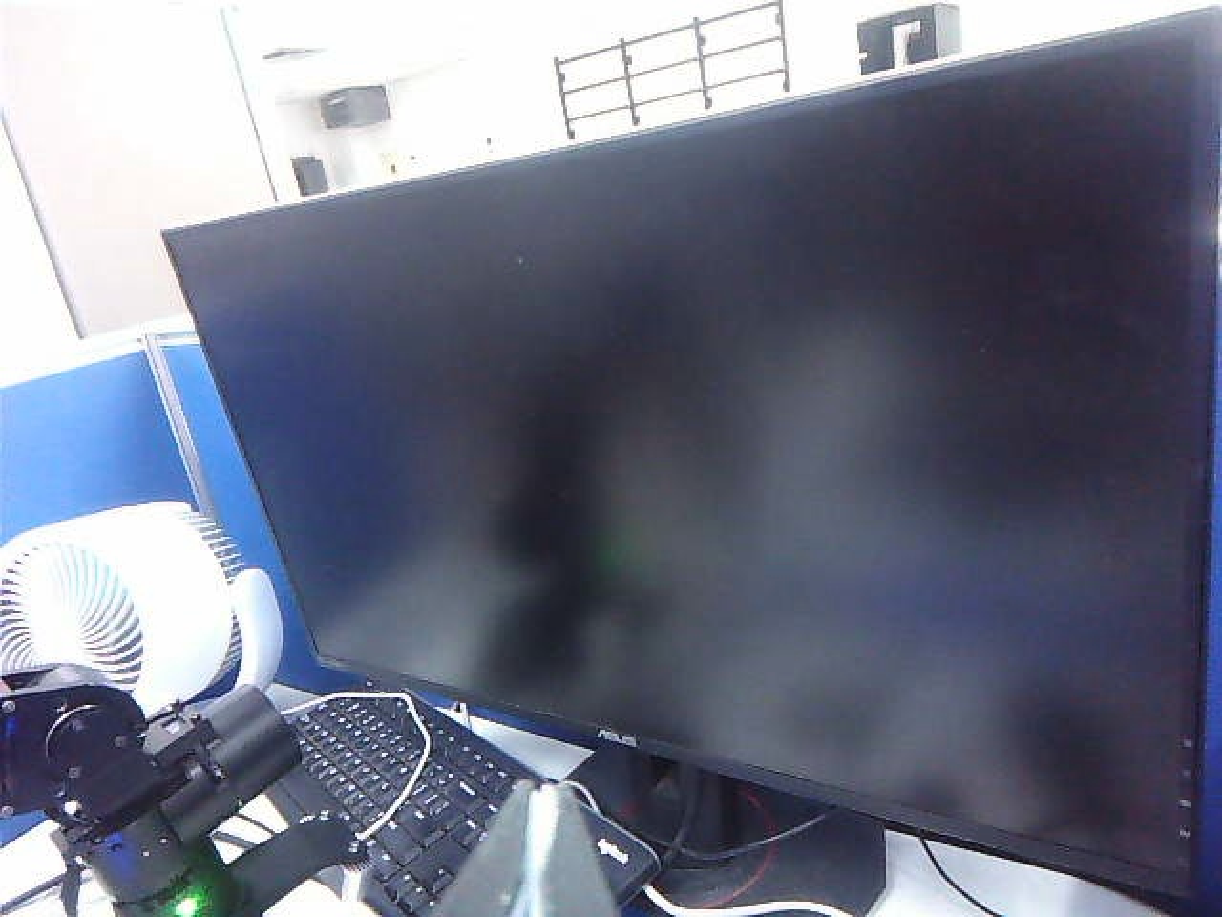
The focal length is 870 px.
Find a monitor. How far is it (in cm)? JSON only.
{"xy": [760, 444], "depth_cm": 36.4}
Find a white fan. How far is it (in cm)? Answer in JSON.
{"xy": [138, 593], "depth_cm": 59.0}
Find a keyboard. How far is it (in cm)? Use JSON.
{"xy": [363, 746], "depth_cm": 66.8}
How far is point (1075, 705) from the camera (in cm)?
34.0
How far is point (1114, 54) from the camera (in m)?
0.254
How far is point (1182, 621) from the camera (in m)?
0.308
